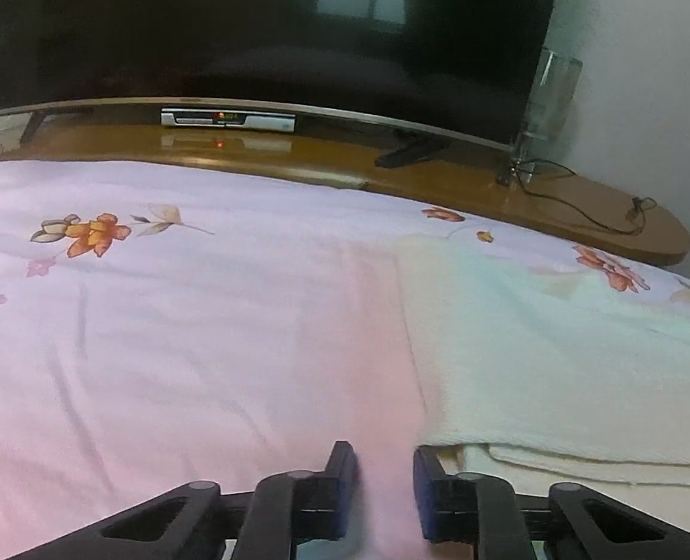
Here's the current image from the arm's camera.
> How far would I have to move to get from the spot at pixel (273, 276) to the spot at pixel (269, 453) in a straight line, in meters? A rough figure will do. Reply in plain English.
The segment joining the spot at pixel (273, 276) and the spot at pixel (269, 453) has a length of 0.11 meters.
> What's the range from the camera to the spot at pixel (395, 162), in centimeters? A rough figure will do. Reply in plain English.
The distance from the camera to the spot at pixel (395, 162) is 71 centimeters.
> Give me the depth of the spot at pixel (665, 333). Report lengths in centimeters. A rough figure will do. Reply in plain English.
Seen from the camera, the spot at pixel (665, 333) lies at a depth of 25 centimeters.
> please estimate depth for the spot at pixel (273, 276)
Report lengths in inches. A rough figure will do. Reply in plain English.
From where the picture was taken, the spot at pixel (273, 276) is about 9 inches away.
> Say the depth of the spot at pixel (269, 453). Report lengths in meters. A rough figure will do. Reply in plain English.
The estimated depth of the spot at pixel (269, 453) from the camera is 0.14 meters.
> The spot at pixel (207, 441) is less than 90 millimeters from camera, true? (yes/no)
No.
